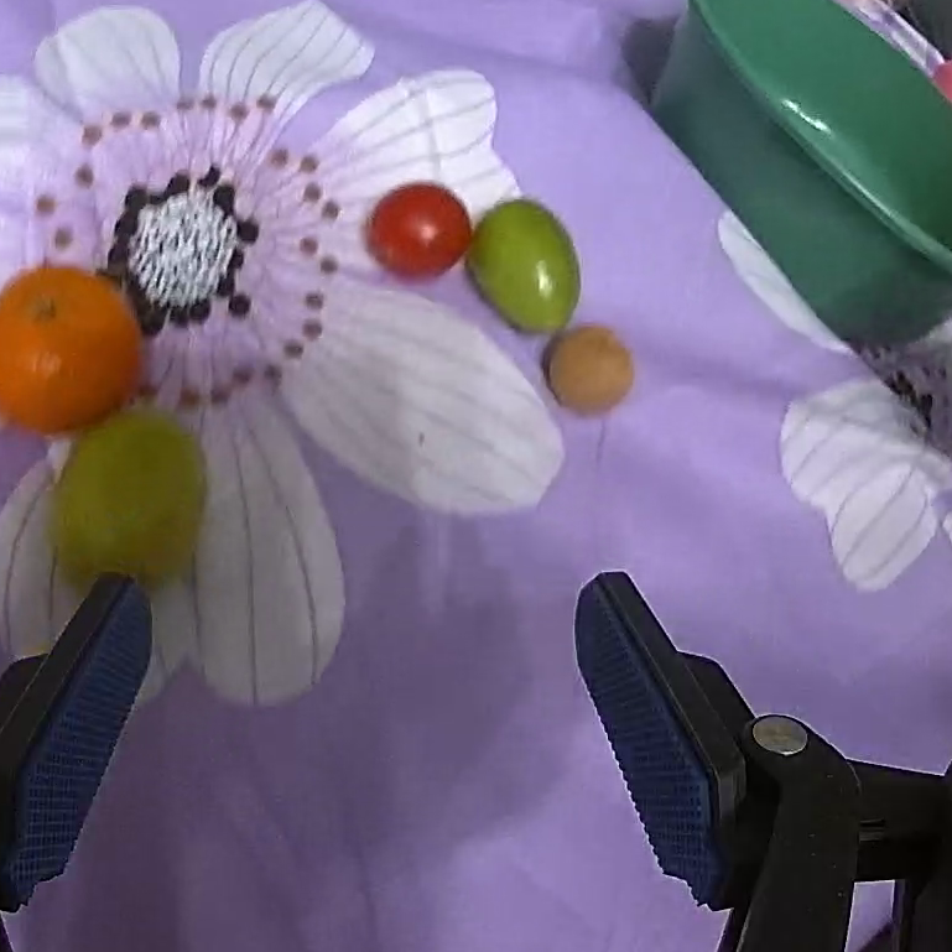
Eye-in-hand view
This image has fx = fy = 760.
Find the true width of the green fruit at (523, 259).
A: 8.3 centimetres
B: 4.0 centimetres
B

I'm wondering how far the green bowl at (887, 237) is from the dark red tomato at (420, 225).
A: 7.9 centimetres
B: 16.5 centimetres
B

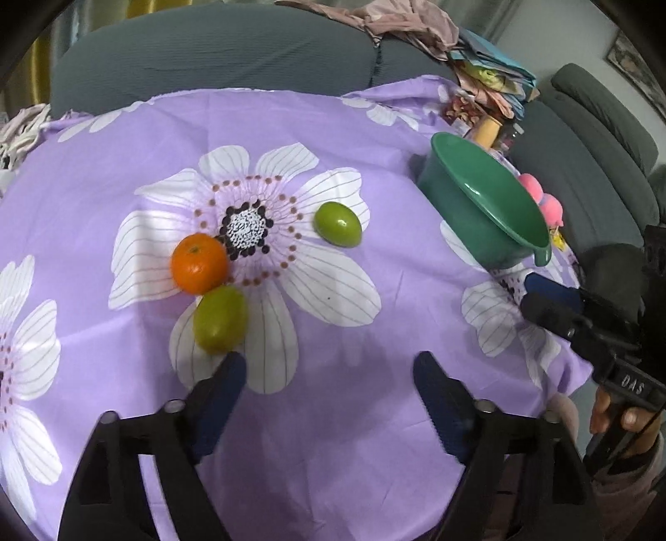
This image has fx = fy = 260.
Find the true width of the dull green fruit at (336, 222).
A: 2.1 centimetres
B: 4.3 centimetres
B

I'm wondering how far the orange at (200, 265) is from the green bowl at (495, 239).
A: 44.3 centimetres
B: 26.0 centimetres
B

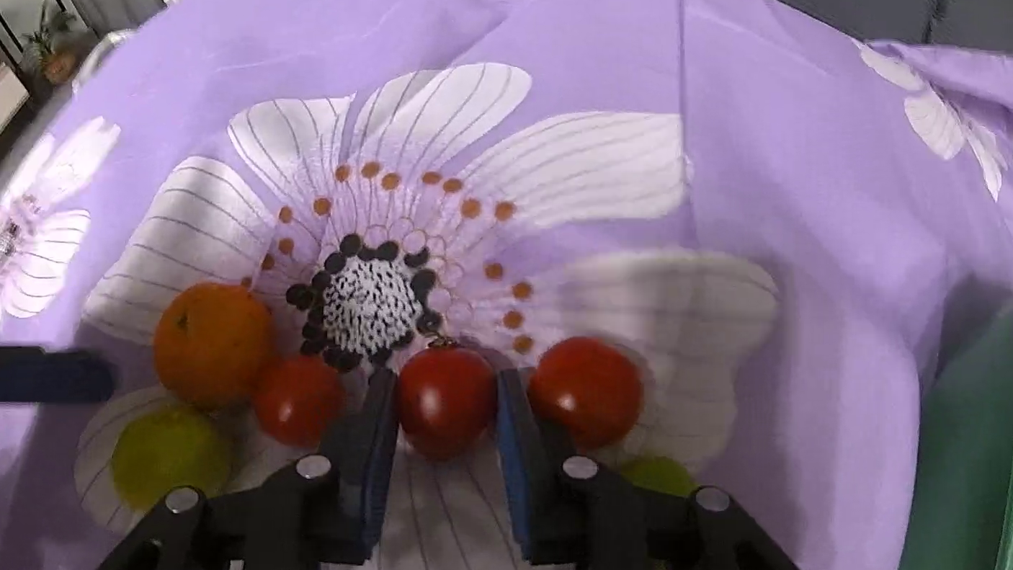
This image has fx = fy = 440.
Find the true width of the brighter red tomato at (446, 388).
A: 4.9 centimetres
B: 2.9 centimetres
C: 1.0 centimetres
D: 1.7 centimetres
B

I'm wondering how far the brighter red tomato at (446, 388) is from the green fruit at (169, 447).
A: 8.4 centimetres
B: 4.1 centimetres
A

